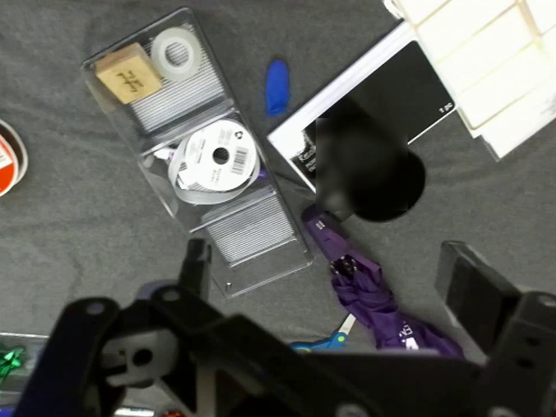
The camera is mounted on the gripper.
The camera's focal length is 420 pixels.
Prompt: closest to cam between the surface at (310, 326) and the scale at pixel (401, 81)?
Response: The scale at pixel (401, 81).

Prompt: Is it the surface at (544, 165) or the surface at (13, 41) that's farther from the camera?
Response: The surface at (544, 165).

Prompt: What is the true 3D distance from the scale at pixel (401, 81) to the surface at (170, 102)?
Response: ~0.269 m.

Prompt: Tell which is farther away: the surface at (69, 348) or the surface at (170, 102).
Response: The surface at (170, 102).

